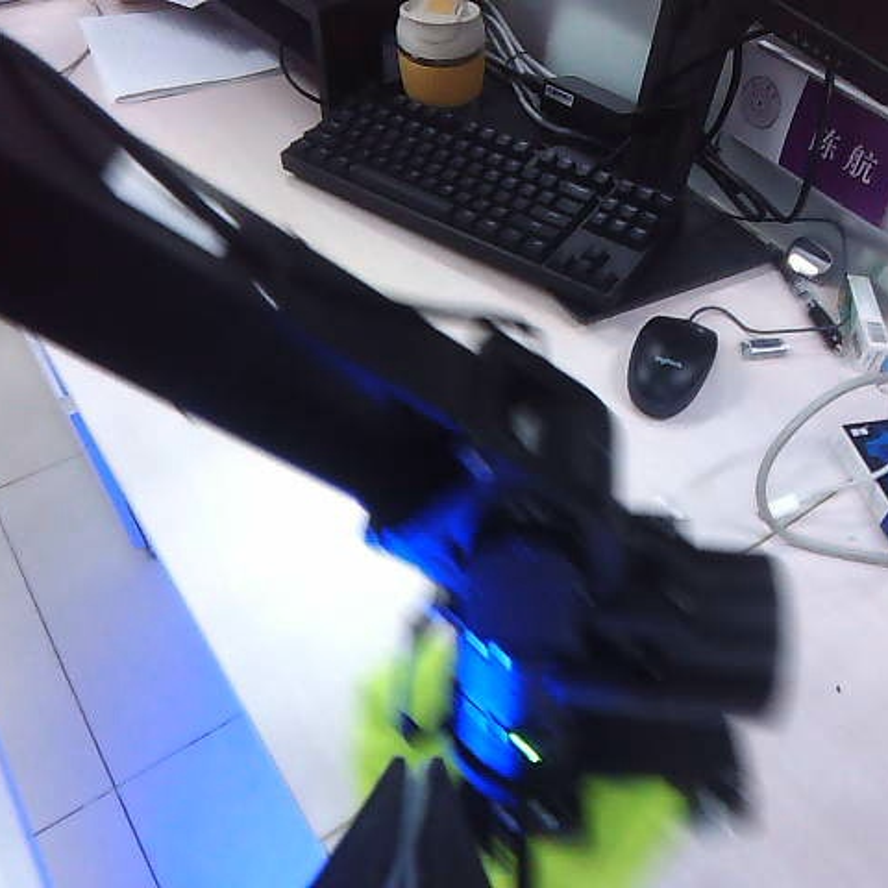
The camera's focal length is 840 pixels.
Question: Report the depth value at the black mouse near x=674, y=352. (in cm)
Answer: about 63.7 centimetres

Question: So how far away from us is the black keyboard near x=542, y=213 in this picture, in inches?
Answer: about 28.7 inches

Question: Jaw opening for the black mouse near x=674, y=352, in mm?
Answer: about 60 millimetres

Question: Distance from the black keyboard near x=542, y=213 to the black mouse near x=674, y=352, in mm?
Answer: about 184 millimetres

